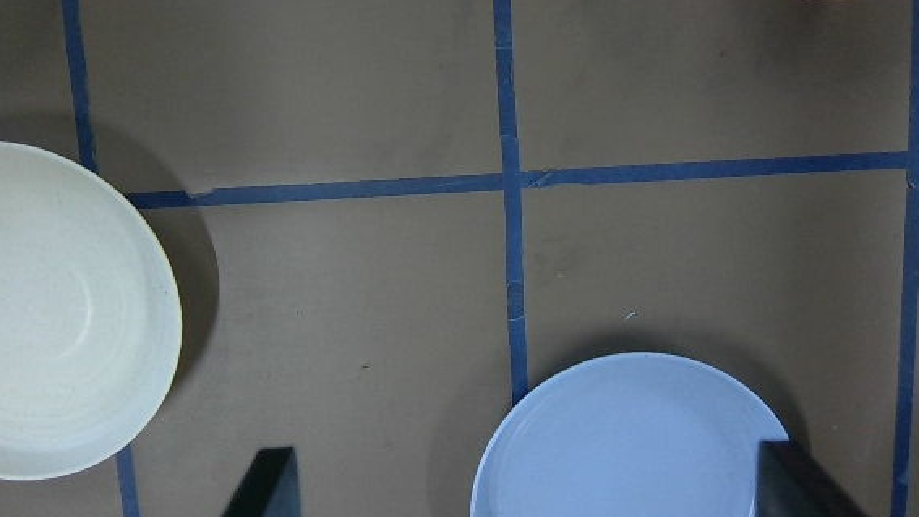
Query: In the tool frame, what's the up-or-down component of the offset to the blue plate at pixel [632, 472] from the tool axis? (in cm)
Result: Down by 15.1 centimetres
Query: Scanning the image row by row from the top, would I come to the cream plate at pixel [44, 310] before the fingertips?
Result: Yes
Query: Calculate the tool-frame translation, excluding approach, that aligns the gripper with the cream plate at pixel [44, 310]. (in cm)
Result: Left by 26.4 centimetres and down by 4.6 centimetres
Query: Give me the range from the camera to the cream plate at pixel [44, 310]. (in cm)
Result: Approx. 44.8 centimetres
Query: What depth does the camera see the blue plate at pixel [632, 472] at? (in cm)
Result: Approx. 46.8 centimetres
